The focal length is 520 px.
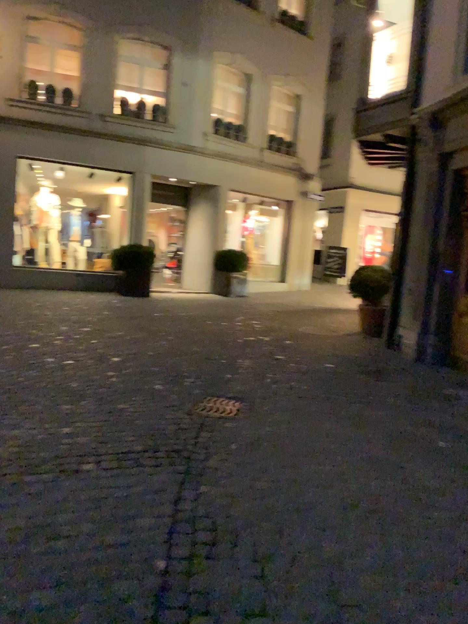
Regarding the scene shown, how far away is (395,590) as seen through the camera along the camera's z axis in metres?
2.07

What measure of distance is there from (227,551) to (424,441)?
6.73 ft

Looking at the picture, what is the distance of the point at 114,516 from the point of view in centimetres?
248

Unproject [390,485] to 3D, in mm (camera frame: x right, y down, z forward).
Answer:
(917, 1051, 3023)

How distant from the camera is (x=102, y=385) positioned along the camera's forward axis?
4.59m

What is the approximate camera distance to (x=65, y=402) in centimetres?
401

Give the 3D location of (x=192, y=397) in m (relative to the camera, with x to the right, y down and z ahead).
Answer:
(-0.36, 0.81, 4.56)

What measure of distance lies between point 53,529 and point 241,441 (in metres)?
1.56

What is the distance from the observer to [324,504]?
2.75m

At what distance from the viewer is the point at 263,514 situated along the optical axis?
2.61m

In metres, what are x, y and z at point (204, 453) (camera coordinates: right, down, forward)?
(-0.18, 0.96, 3.35)

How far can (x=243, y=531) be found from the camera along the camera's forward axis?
8.02 feet

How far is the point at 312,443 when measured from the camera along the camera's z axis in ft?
11.9

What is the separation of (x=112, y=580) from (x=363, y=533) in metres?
1.19

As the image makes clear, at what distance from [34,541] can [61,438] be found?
45.8 inches

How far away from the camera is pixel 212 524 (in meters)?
2.50
